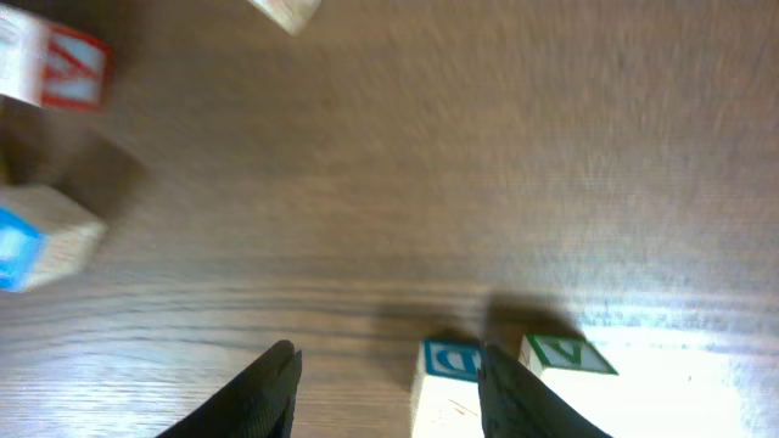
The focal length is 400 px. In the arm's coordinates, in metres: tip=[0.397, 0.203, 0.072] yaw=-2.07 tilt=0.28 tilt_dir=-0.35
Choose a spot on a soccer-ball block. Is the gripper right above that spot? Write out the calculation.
Soccer-ball block: pixel (52, 231)
Spot straight below the gripper: (395, 268)
Error right in the picture ≈ -0.134 m
Error up in the picture ≈ 0.020 m
Picture right, in the arm's axes = (cos(yaw), sin(yaw)) = (cos(-2.07), sin(-2.07)) = (-0.479, -0.878)
Picture up, in the arm's axes = (-sin(yaw), cos(yaw)) = (0.878, -0.479)
Move = error right × picture right + error up × picture up = -0.134 × (-0.479, -0.878) + 0.020 × (0.878, -0.479) = (0.082, 0.108) m
Goal = tip + move = (0.397, 0.203) + (0.082, 0.108) = (0.479, 0.311) m
Length of the move = √(0.082² + 0.108²) = 0.136 m
Lined up (within 0.02 m)? 0.136 ≥ 0.02, so no
